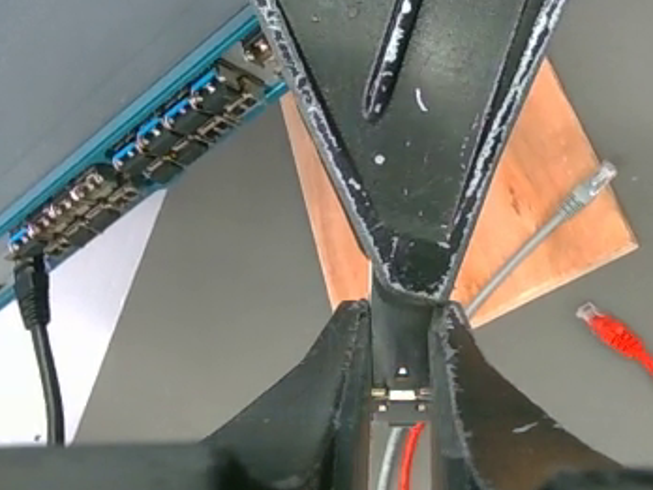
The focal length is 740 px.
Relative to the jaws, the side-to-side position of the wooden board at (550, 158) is 9.9 centimeters right.
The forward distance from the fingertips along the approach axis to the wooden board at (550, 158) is 27.0 centimeters.
